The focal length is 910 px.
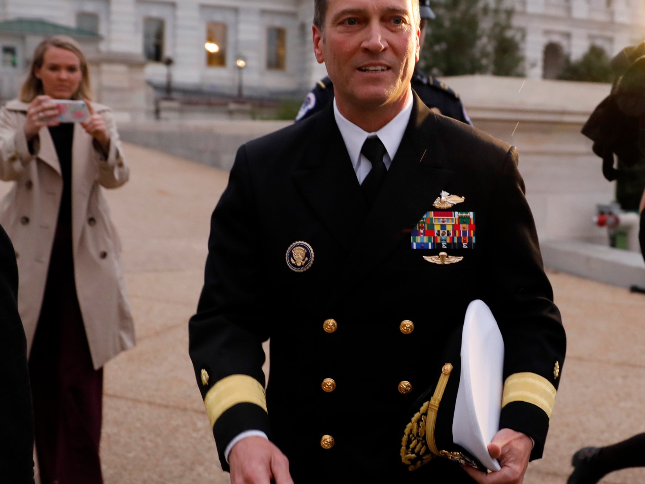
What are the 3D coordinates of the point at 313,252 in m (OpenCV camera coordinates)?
(-0.02, 0.03, 2.35)

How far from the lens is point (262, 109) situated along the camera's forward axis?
4307 cm

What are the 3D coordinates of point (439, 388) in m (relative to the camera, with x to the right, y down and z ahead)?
(0.28, 0.35, 2.16)

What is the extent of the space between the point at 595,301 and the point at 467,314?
7081 mm

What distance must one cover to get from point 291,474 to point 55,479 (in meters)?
2.57

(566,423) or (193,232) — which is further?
(193,232)

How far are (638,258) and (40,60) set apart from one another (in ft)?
23.2

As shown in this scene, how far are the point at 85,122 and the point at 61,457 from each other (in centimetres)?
161

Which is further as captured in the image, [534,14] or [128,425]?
[534,14]

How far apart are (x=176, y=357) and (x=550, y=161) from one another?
5.46m

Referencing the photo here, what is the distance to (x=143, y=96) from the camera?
31066 millimetres

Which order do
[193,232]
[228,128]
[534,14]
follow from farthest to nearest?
1. [534,14]
2. [228,128]
3. [193,232]

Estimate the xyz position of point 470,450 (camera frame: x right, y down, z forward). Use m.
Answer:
(0.34, 0.47, 2.05)

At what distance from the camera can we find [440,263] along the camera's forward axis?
92.1 inches

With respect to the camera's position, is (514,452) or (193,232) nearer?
(514,452)

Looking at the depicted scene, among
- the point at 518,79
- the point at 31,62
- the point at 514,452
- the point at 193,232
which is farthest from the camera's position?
the point at 193,232

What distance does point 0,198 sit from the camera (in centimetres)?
1312

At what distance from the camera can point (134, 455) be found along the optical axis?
16.6 feet

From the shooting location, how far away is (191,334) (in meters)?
2.34

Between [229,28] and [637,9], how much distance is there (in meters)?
35.1

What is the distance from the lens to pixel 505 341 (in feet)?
7.65

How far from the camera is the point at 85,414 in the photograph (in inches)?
173

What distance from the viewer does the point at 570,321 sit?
26.3 ft
